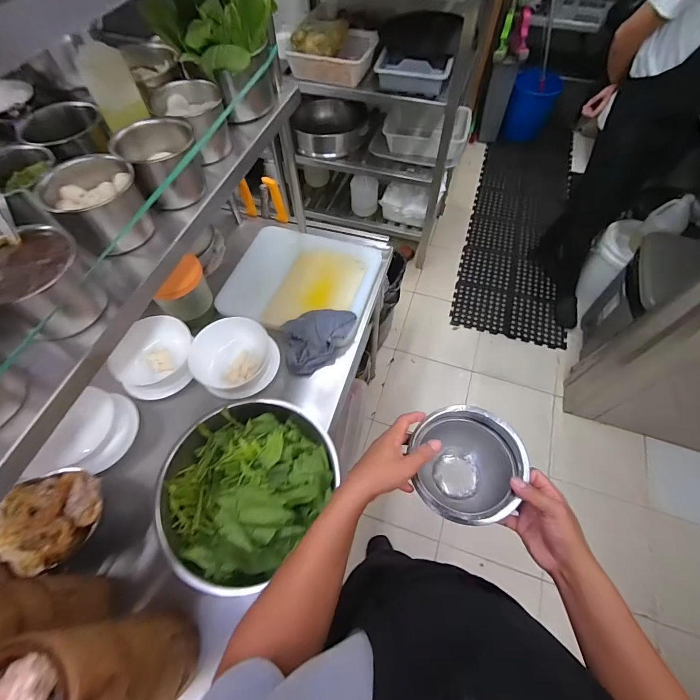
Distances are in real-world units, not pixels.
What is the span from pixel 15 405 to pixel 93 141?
449 mm

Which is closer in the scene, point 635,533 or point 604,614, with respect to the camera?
point 604,614

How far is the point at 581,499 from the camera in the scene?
1696 mm

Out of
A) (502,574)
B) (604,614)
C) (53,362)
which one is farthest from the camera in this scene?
(502,574)

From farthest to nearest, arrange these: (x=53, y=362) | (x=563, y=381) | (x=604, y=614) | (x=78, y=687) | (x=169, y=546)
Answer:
(x=563, y=381), (x=169, y=546), (x=53, y=362), (x=604, y=614), (x=78, y=687)

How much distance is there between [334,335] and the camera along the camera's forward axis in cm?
89.8

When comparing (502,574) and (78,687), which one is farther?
(502,574)

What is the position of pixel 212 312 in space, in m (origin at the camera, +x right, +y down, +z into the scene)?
(-0.387, -0.107, 1.013)

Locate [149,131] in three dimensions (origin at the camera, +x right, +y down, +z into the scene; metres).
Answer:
(-0.310, -0.338, 0.556)

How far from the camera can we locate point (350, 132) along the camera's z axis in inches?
73.21

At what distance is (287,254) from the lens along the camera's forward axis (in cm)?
110.3

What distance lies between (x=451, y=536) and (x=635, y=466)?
1037 millimetres

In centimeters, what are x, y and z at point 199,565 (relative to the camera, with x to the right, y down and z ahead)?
(-25.3, 36.2, 60.5)

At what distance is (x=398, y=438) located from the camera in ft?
1.767

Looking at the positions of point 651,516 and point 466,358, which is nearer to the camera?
point 651,516

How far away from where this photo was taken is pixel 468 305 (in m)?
2.134

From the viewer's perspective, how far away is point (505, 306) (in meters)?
2.168

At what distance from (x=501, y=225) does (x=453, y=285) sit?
0.700 meters

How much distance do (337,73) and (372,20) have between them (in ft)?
1.417

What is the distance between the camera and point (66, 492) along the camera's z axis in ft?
2.194

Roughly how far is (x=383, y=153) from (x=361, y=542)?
6.221ft

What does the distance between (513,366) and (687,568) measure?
40.94 inches

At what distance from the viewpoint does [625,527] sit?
1.577 meters
